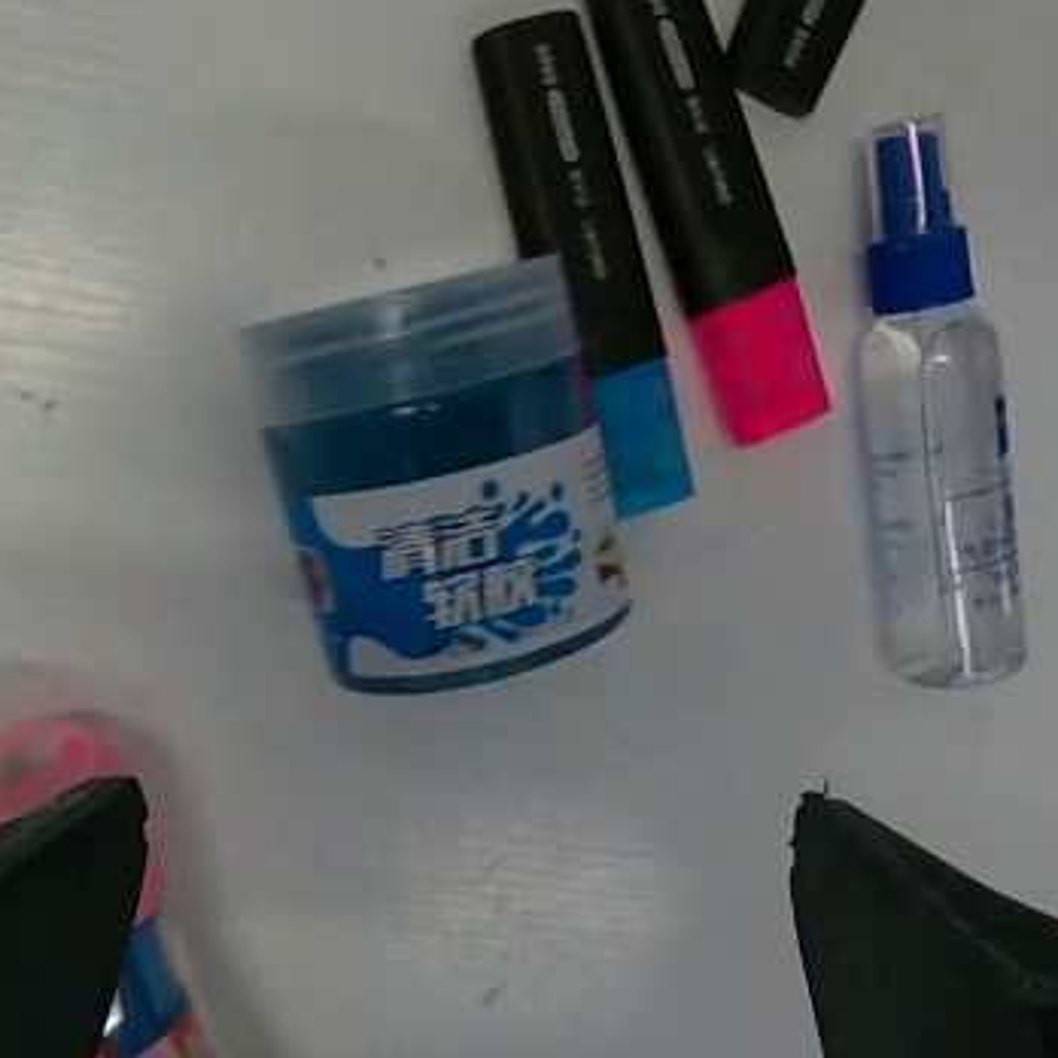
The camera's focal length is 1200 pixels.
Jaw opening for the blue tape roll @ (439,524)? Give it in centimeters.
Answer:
Around 6.0 centimeters across.
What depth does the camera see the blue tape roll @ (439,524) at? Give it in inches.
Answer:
About 8.2 inches.
